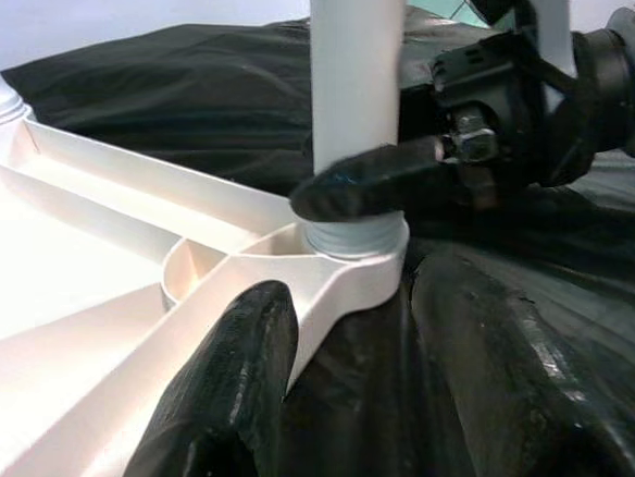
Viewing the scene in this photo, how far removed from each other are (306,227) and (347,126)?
49 mm

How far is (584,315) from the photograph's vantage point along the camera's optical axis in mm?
198

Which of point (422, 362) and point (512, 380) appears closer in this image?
point (512, 380)

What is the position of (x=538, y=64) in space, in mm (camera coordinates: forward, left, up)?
(157, -79, 62)

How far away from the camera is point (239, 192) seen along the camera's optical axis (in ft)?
0.735

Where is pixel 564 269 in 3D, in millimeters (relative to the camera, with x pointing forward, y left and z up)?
(218, -123, -15)

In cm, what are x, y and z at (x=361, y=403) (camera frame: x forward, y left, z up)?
(17.3, -1.7, -6.5)

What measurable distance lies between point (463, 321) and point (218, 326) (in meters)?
0.043

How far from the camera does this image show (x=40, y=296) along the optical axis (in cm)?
20.7

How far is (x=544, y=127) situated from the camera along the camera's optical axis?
0.548 feet

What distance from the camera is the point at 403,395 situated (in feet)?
0.574

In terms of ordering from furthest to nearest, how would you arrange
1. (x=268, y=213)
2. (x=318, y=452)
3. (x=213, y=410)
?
(x=268, y=213), (x=318, y=452), (x=213, y=410)

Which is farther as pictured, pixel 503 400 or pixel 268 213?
pixel 268 213

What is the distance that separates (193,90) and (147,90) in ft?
0.132

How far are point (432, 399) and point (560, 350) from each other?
122 millimetres

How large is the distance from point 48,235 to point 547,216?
0.279 m

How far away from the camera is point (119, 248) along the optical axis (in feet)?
0.755

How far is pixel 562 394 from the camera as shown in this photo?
5.6cm

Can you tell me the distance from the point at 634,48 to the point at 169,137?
280mm

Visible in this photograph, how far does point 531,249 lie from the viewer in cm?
22.8

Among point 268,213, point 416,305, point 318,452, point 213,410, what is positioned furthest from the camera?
point 268,213

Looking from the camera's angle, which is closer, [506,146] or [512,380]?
[512,380]

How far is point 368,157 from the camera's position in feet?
0.558
